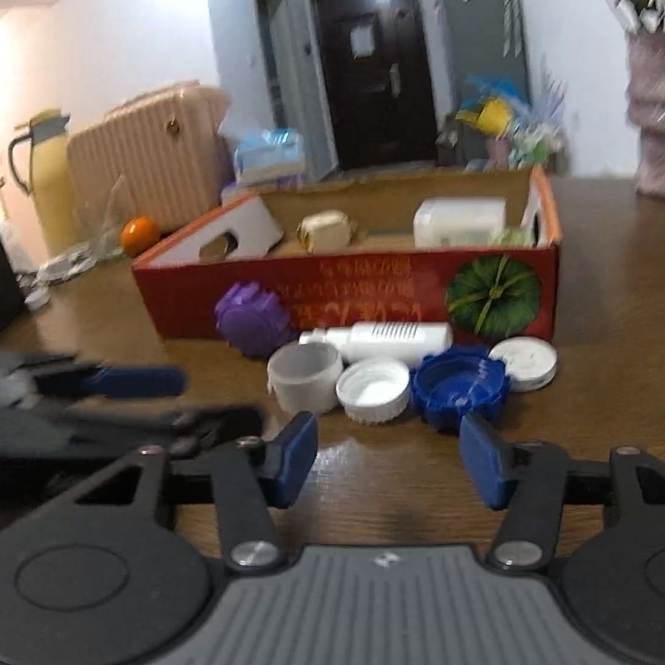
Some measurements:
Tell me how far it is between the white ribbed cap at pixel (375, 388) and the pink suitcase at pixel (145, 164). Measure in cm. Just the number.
60.7

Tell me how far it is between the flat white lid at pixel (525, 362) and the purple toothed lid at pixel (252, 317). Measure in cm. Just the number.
17.5

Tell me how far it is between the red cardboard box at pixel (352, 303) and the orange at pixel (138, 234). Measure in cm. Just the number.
48.8

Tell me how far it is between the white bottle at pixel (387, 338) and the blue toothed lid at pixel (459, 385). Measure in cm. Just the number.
5.1

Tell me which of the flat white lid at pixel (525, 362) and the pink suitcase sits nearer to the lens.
flat white lid

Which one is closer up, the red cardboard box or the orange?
red cardboard box

